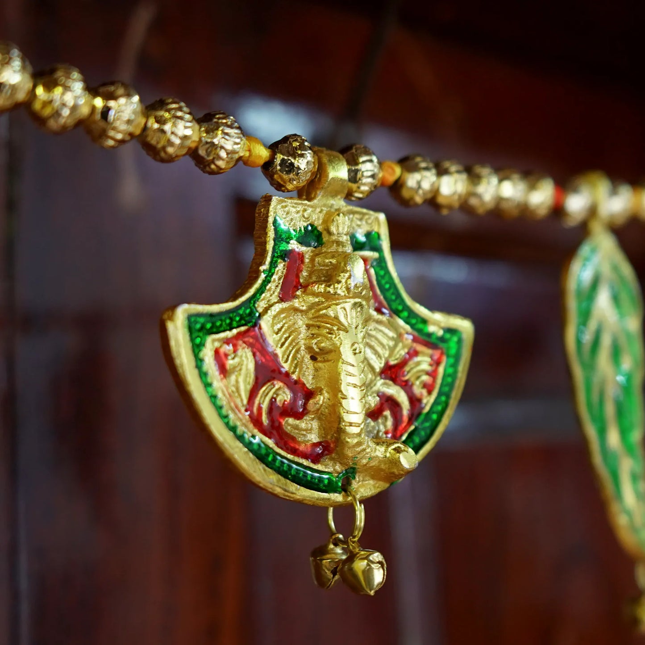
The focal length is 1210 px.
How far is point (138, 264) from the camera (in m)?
0.264
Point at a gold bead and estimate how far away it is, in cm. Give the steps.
Pixel: (59, 98)
Edges: (55, 133), (64, 65)
Size in pixels = sqrt((64 - 55)^2 + (133 - 65)^2) = 69 px
Physical size ≈ 1.1 cm
Distance = focal length * physical size / size in pixels = 1210 * 1.1 / 69 = 19.3 cm
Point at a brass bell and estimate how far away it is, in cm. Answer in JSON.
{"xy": [327, 562], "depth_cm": 20.2}
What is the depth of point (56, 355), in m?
0.249
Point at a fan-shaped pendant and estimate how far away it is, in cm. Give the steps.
Pixel: (321, 354)
Edges: (318, 150), (339, 504)
Size in pixels = sqrt((339 - 318)^2 + (504 - 150)^2) = 355 px
Physical size ≈ 6.0 cm
Distance = focal length * physical size / size in pixels = 1210 * 6.0 / 355 = 20.5 cm
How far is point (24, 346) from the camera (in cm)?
24.5
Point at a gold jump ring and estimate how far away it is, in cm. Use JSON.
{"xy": [356, 517], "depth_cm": 20.5}
